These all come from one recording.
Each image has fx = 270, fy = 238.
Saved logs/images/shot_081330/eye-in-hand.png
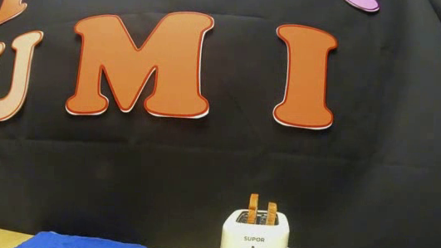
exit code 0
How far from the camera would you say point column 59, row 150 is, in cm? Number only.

60.0

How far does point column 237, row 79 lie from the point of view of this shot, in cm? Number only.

61.4

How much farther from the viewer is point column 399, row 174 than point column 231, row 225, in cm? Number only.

13.5

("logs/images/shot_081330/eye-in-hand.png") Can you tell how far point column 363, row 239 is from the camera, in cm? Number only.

55.3

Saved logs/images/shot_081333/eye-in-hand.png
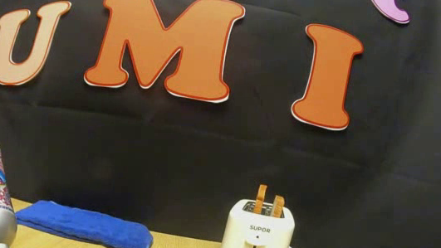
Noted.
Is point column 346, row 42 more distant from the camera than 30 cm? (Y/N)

Y

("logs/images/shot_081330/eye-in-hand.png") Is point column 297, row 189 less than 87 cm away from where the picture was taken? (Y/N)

Y

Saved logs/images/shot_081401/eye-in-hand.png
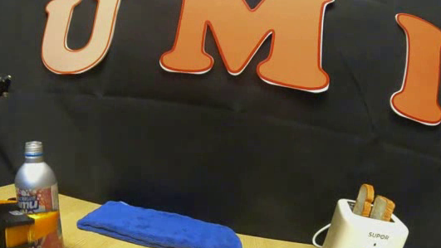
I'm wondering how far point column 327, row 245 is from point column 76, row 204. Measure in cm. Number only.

62.7

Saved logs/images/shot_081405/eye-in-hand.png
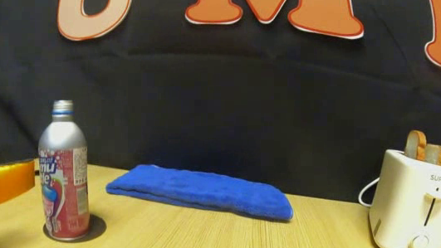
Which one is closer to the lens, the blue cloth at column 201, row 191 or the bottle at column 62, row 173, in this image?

bottle

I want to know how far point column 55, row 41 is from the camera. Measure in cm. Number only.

62.5

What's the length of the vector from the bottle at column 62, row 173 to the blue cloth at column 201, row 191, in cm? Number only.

26.8

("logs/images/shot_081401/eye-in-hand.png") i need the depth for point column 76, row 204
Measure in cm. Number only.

60.6

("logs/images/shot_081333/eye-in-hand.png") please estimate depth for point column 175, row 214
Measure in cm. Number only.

61.1

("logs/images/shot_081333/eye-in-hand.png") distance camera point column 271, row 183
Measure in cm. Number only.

60.4

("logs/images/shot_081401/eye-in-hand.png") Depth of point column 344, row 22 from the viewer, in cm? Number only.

50.8

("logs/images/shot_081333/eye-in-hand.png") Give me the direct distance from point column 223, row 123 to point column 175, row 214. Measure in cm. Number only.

27.9

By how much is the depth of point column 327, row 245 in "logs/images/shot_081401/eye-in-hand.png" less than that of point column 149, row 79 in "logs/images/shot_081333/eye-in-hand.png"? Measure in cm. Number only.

20.0

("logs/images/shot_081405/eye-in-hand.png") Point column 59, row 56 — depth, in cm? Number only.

62.8

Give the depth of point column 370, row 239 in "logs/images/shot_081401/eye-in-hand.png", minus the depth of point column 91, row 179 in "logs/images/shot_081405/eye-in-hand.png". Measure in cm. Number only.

-22.8

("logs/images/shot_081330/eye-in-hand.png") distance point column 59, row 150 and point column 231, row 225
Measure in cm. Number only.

48.9

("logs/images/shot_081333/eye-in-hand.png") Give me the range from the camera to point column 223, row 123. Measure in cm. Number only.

61.0

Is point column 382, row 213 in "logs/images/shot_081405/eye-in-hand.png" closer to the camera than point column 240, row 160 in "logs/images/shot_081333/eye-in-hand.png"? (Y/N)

Y

